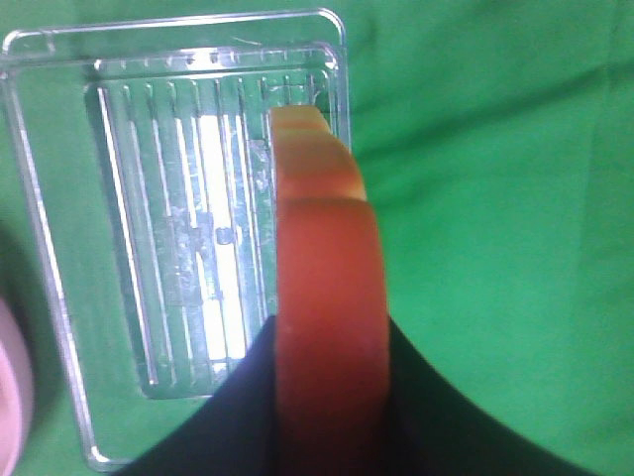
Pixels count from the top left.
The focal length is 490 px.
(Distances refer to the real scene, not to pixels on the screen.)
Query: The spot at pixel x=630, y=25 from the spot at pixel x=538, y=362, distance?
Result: 16.9 cm
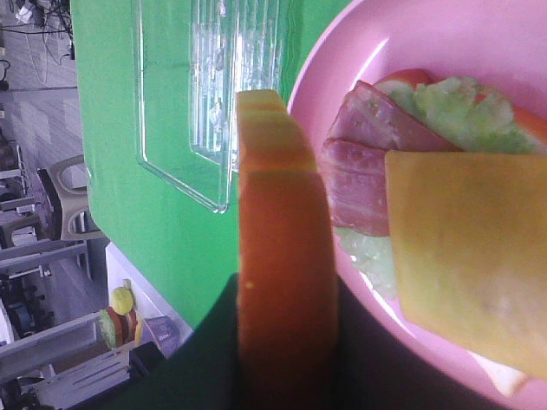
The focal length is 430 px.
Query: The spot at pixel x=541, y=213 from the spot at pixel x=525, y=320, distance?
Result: 4.4 cm
